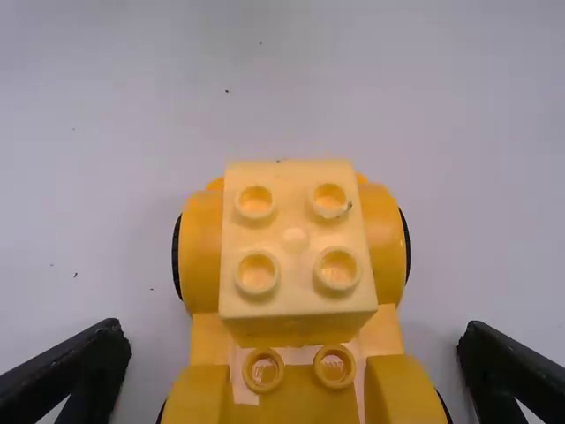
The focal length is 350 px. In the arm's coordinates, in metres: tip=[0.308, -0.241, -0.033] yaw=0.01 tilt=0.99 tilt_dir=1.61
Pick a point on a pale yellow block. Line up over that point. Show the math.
Pale yellow block: at (296, 238)
Where the gripper would land: (291, 340)
Offset right in the image ≈ 0.003 m
Offset up in the image ≈ 0.015 m
Image right, in the arm's axes = (cos(yaw), sin(yaw)) = (cos(0.01), sin(0.01)) = (1.000, 0.010)
Image up, in the arm's axes = (-sin(yaw), cos(yaw)) = (-0.010, 1.000)
Move = offset right · image right + offset up · image up = 0.003 · (1.000, 0.010) + 0.015 · (-0.010, 1.000) = (0.003, 0.015) m
Target = tip + move = (0.308, -0.241) + (0.003, 0.015) = (0.311, -0.226) m
Distance to move = √(0.003² + 0.015²) = 0.015 m
Lined up to begin with (within 0.02 m)? 0.015 < 0.02, so yes
